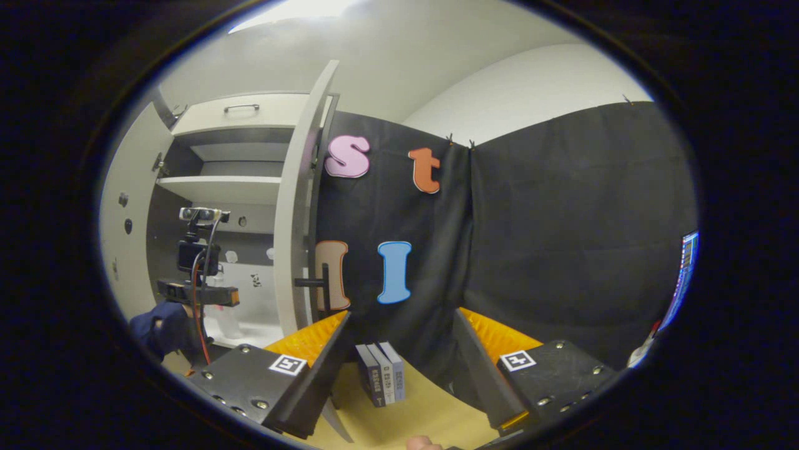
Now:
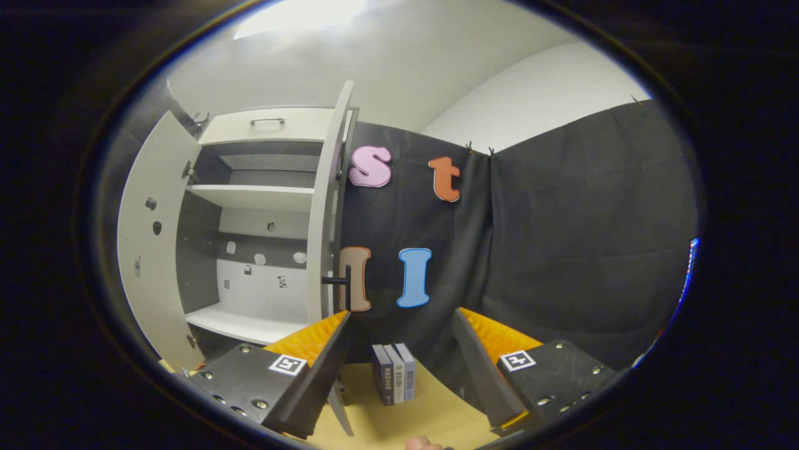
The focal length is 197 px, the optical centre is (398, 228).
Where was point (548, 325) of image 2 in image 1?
[531, 319]
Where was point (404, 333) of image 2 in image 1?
[386, 331]
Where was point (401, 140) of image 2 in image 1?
[380, 131]
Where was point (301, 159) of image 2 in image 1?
[274, 147]
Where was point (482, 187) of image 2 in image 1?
[463, 180]
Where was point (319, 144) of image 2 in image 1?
[291, 129]
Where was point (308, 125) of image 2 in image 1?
[282, 111]
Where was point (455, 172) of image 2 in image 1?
[436, 164]
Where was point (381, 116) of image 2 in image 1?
[360, 107]
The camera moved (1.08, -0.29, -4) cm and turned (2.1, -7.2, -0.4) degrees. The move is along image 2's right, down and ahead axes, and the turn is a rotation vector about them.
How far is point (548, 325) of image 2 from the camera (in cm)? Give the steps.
In image 1: (531, 319)
Lens distortion: too large to triangulate
Depth by eye: about 53.3 cm
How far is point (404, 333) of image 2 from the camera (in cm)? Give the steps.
In image 1: (386, 331)
Lens distortion: too large to triangulate
Depth by eye: about 80.2 cm
